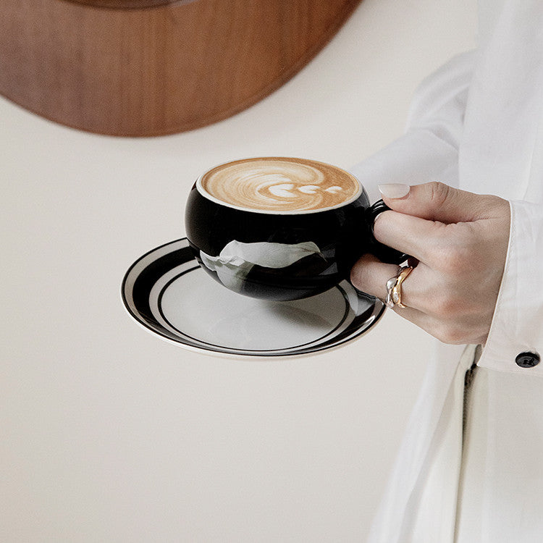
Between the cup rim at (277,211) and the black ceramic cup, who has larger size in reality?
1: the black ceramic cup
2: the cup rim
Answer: 1
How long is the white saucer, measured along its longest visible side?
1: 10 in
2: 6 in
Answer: 2
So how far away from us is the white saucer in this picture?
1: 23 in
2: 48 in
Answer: 1
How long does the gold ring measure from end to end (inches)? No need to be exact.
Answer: 1 in
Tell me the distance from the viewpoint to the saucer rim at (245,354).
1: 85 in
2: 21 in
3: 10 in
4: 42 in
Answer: 2
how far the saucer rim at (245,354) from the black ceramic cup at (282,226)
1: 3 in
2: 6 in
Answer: 1
